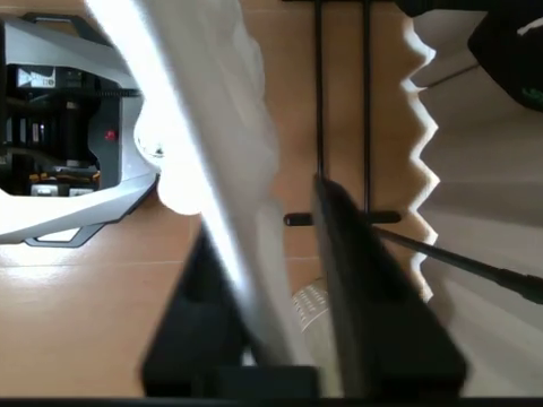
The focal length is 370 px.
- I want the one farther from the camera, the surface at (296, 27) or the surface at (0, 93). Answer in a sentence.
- Of the surface at (296, 27) and the surface at (0, 93), the one farther from the camera is the surface at (296, 27).
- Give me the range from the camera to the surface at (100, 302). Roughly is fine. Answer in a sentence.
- The surface at (100, 302) sits 114 cm from the camera.
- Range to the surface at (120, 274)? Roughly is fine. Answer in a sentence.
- In camera coordinates, the surface at (120, 274) has a depth of 114 cm.
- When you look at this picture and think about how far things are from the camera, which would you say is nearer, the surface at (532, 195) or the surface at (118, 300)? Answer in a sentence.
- From the camera's viewpoint, the closer of the surface at (532, 195) and the surface at (118, 300) is the surface at (532, 195).
